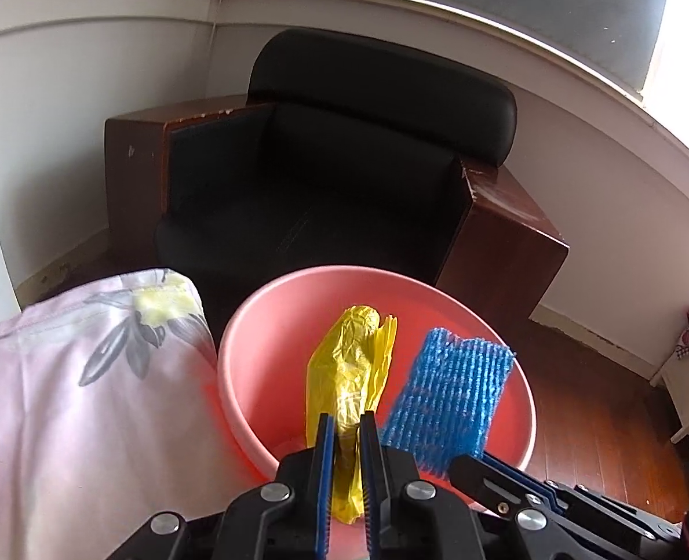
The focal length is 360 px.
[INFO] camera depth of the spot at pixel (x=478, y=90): 88.0cm
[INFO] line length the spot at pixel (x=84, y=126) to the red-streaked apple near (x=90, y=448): not in frame
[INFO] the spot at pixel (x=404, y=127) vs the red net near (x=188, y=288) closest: not visible
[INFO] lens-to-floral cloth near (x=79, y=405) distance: 17.2cm
